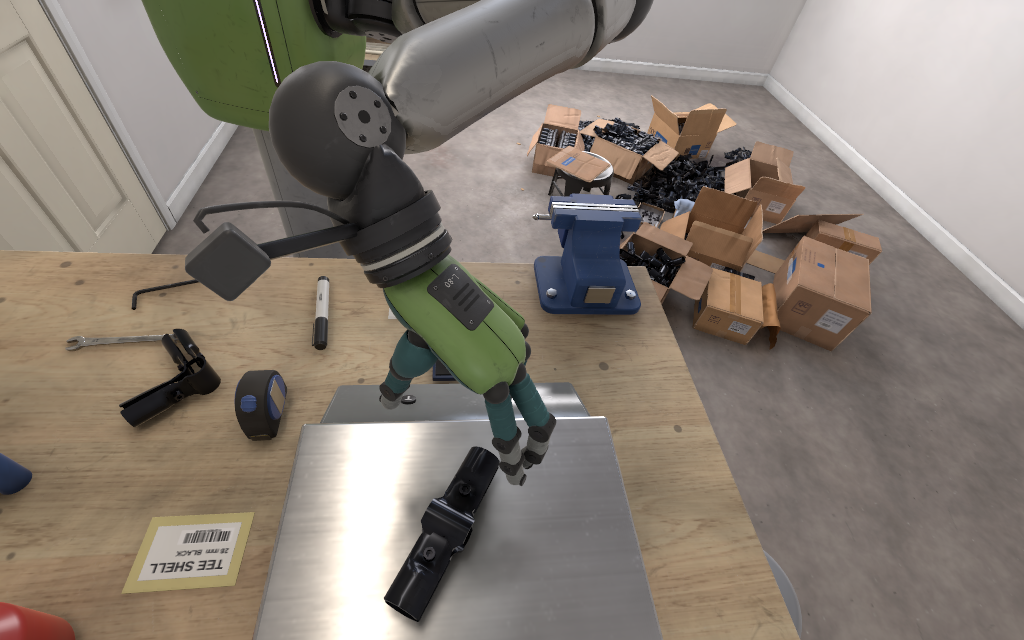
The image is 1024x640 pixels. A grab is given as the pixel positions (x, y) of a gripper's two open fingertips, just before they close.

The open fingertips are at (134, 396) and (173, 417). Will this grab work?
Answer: Yes

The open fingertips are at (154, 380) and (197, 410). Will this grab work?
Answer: Yes

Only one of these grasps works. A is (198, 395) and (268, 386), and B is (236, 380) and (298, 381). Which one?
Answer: B

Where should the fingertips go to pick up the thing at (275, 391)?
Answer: [[226, 393], [295, 408]]

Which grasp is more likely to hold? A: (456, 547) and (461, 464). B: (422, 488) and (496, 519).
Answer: B

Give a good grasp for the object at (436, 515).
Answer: [[417, 512], [479, 544]]

